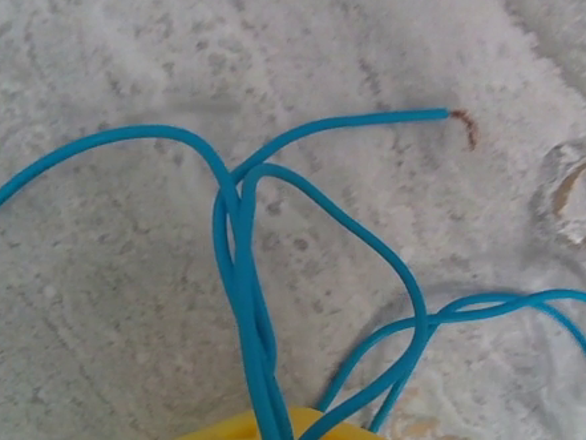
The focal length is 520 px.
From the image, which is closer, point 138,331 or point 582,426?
point 138,331

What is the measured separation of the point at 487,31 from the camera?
0.098m

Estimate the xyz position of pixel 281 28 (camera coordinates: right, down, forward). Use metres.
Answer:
(-0.002, -0.032, 0.088)

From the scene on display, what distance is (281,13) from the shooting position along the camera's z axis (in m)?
0.088

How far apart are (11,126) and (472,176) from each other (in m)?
0.081

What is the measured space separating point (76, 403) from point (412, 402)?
0.064 meters

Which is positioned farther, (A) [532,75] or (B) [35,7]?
(A) [532,75]

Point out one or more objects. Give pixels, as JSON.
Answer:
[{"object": "blue cable", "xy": [237, 242]}]

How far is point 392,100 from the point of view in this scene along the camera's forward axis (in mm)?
95

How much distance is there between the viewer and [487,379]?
10.8 cm

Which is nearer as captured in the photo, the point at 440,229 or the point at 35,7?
the point at 35,7

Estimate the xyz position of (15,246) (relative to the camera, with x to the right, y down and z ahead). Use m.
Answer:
(-0.044, 0.004, 0.081)

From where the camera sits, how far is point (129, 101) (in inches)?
3.27

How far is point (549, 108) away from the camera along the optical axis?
4.07 inches

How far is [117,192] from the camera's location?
84mm

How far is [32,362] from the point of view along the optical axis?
84 millimetres

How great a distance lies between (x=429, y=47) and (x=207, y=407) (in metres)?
0.076

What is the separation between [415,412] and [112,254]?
67mm
